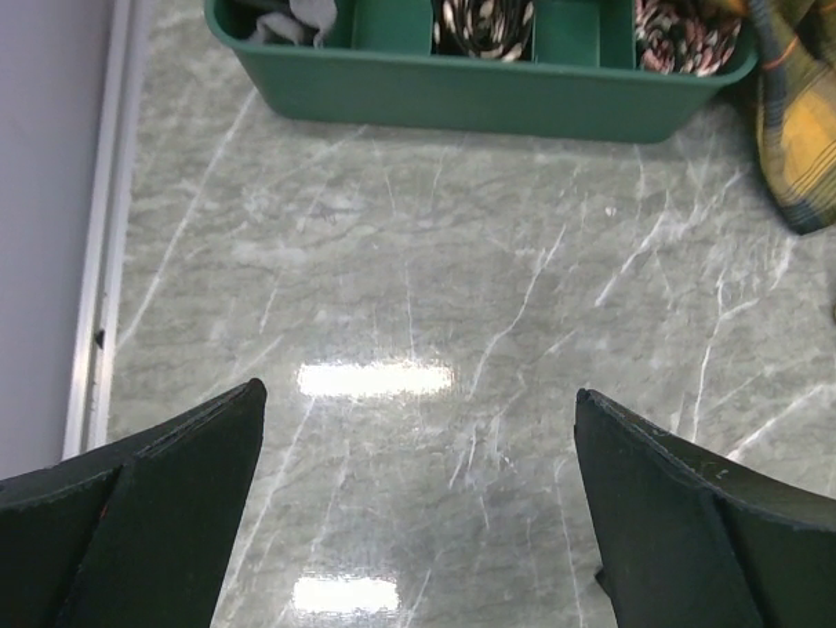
Question: In the direction the gripper is pointing, how far off is the dark green compartment tray @ (375,75)?
Answer: 8.9 inches

Question: How far must I push the gripper forward so the fingertips line up with the yellow-and-black plaid cloth @ (820,111)?
Answer: 9.7 inches

Question: Looking at the image, how far left or right of the fingertips is the dark green compartment tray @ (375,75)?
Answer: 1.3 inches left

Question: In which direction and by how much should the end effector translate sideways to align with the yellow-and-black plaid cloth @ (820,111)?
Answer: 9.6 inches right

